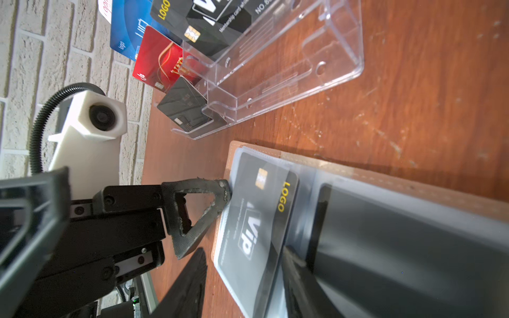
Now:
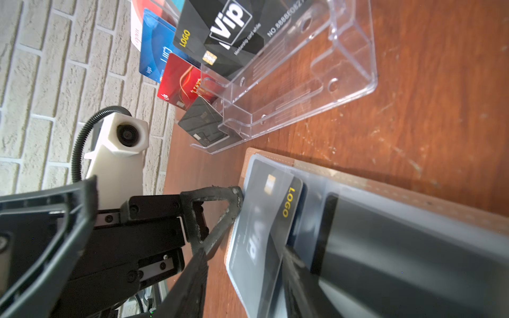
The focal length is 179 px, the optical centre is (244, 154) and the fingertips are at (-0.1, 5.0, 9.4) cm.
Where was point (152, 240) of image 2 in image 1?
[129, 234]
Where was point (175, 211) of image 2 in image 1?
[155, 203]
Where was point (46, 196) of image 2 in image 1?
[1, 188]
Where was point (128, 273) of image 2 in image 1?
[102, 270]
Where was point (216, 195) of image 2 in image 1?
[201, 188]
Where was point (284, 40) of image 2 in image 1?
[273, 18]
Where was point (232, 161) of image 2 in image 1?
[216, 146]
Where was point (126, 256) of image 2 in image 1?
[100, 251]
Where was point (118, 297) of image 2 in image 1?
[91, 296]
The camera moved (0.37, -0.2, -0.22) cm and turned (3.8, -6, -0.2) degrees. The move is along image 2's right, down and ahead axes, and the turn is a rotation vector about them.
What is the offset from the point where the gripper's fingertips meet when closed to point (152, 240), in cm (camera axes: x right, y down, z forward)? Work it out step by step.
In image 1: (129, 234)
Lens distortion: small
Corrected for the turn = (129, 234) rotated by (-3.8, 6, 0.2) degrees = (151, 243)
Disparity in y = 243 - 240 = 3 px, too small to triangulate
Depth by eye ≈ 15.4 cm
Right of the camera ≈ -7.9 cm
Down from the camera ≈ 6.9 cm
Offset = (right, down, depth) - fingertips = (-7.9, 6.9, 15.4) - (-0.1, 5.0, 9.4) = (-7.8, 1.9, 6.0) cm
Between the fingers? no
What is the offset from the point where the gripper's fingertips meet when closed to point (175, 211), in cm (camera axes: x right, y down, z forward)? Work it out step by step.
In image 1: (155, 203)
Lens distortion: small
Corrected for the turn = (155, 203) rotated by (-3.8, 6, 0.2) degrees = (176, 213)
Disparity in y = 213 - 211 = 2 px, too small to triangulate
Depth by eye ≈ 17.6 cm
Right of the camera ≈ -6.7 cm
Down from the camera ≈ 5.2 cm
Offset = (right, down, depth) - fingertips = (-6.7, 5.2, 17.6) - (-0.1, 5.0, 9.4) = (-6.6, 0.2, 8.2) cm
Between the fingers? no
